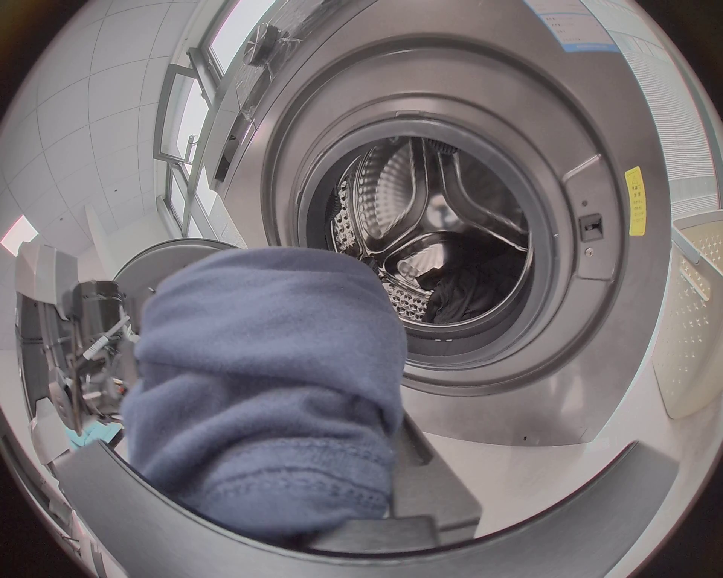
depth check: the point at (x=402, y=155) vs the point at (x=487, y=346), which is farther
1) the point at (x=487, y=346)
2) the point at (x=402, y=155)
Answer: 2) the point at (x=402, y=155)
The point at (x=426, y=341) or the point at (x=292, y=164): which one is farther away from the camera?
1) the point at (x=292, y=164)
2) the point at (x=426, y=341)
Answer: 2) the point at (x=426, y=341)
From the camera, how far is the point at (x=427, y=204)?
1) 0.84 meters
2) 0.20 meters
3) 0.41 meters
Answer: 3) 0.41 meters
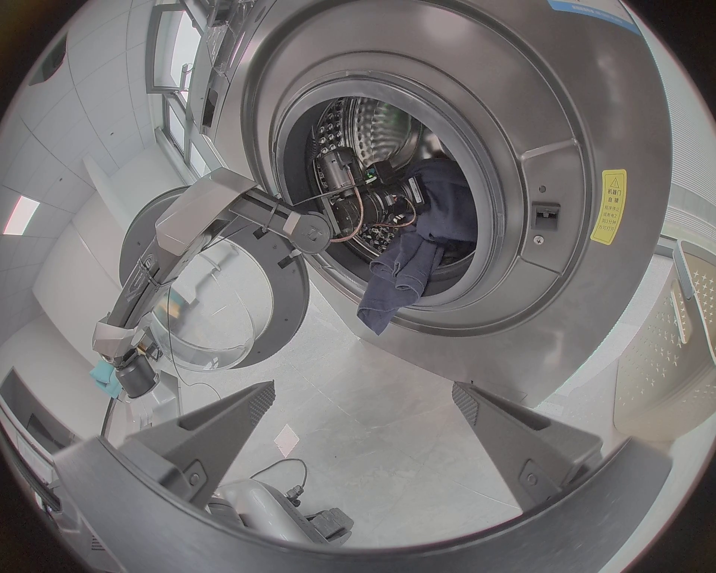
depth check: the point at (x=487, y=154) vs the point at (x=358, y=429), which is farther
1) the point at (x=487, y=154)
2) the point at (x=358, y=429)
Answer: 2) the point at (x=358, y=429)
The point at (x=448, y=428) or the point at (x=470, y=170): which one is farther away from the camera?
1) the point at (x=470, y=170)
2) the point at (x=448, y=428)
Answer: 2) the point at (x=448, y=428)
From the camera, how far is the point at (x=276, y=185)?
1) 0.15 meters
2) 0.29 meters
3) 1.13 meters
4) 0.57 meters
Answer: 2) 0.29 meters
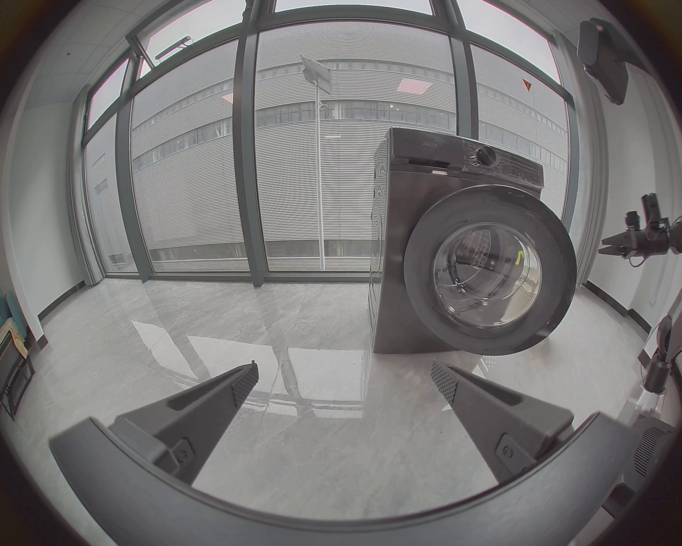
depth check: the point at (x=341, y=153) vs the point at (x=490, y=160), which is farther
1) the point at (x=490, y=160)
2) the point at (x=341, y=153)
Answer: 2) the point at (x=341, y=153)
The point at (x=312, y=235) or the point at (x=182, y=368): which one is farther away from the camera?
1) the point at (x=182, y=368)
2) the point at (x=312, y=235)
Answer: 2) the point at (x=312, y=235)
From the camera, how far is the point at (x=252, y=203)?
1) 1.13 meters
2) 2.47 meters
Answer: 1) 1.13 meters
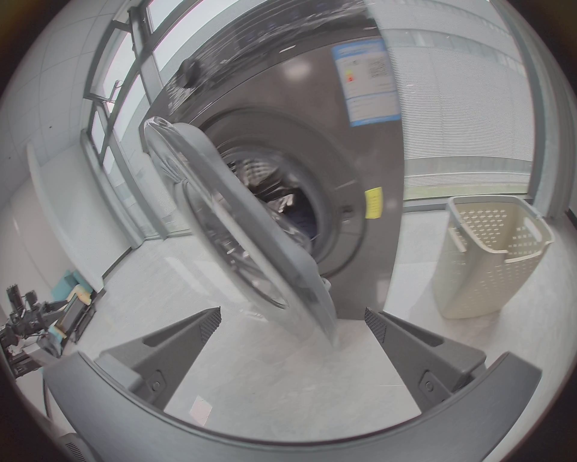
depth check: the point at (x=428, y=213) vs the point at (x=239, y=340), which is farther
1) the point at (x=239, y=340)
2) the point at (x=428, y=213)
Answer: 2) the point at (x=428, y=213)
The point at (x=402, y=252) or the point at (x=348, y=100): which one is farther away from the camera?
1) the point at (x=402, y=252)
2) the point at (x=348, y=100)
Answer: 1) the point at (x=402, y=252)
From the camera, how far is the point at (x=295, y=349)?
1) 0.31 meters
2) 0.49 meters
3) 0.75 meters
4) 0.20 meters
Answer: 2) 0.49 meters
